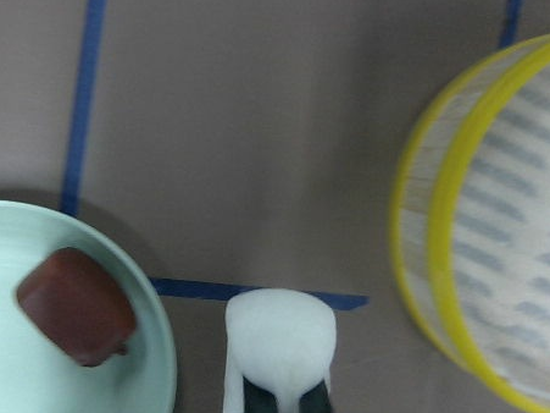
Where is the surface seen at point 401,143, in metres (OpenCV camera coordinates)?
(0.076, -0.038, 0.346)

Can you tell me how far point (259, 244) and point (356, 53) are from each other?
0.415ft

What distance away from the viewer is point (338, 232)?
345 mm

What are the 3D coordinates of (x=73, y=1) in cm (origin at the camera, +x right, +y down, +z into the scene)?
(-11.0, -11.2, 30.1)

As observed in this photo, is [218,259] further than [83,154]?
Yes

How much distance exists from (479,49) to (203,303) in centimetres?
22.6

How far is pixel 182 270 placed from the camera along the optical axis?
32.9 centimetres

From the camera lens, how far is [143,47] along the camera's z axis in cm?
31.1

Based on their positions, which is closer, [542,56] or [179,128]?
[542,56]

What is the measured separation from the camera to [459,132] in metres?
0.290

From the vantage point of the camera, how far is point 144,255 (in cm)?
32.4

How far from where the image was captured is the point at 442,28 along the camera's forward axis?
342 mm

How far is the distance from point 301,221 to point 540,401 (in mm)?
151

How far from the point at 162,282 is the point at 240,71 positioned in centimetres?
13.0

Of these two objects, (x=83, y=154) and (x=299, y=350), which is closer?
(x=299, y=350)

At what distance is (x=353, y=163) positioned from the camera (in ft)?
1.121

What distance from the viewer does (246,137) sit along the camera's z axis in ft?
1.076

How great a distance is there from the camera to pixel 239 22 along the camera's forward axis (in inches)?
12.57

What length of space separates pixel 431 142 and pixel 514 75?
54 mm

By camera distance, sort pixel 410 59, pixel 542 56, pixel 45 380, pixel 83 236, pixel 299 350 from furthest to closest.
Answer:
pixel 410 59, pixel 45 380, pixel 83 236, pixel 542 56, pixel 299 350

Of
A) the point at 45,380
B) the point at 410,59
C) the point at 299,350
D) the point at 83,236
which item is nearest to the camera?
the point at 299,350

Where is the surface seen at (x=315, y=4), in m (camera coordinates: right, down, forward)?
(0.023, -0.117, 0.326)

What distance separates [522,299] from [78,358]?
9.08 inches
